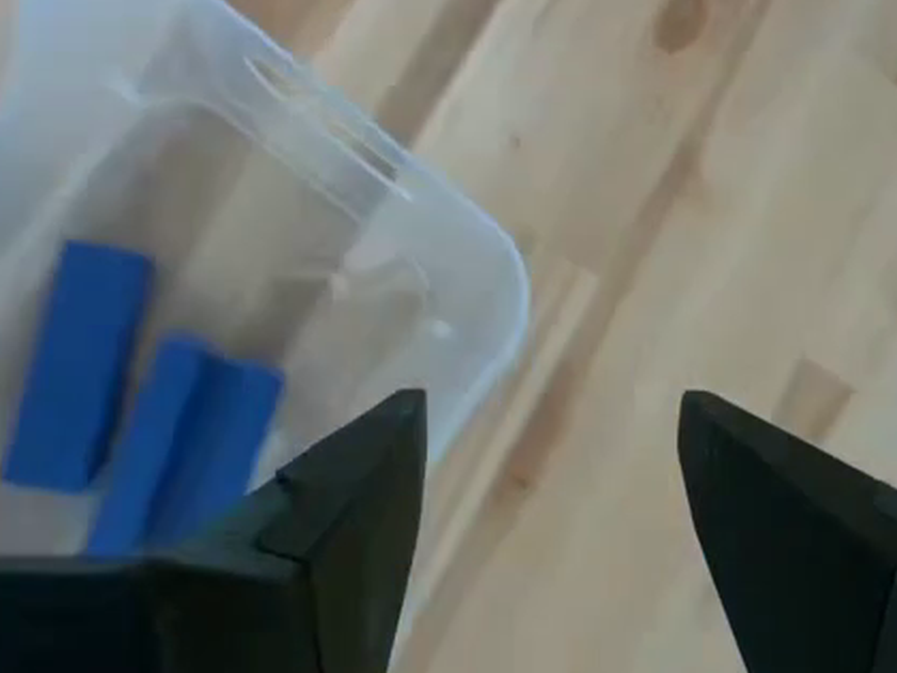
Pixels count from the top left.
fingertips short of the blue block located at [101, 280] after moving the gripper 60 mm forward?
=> Yes.
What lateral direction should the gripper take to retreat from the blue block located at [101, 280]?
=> right
